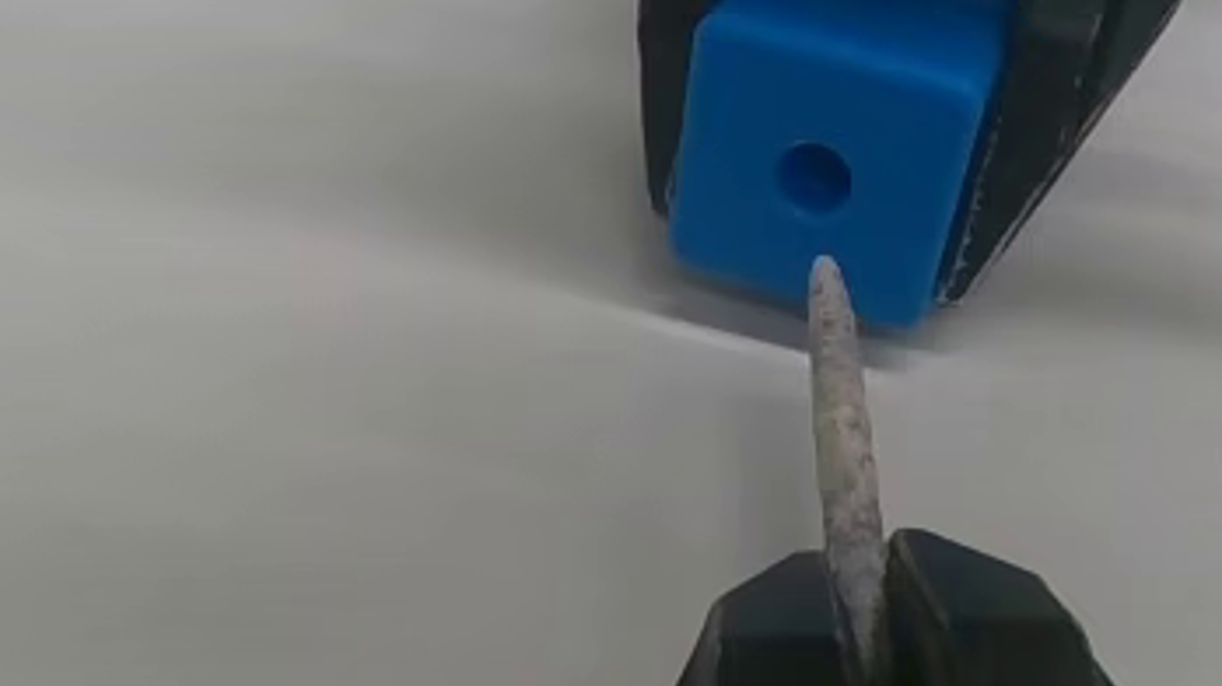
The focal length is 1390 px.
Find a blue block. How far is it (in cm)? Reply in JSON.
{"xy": [852, 57], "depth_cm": 12.9}
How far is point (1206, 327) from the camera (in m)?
0.162
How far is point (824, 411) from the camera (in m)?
0.122
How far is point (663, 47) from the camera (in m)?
0.143
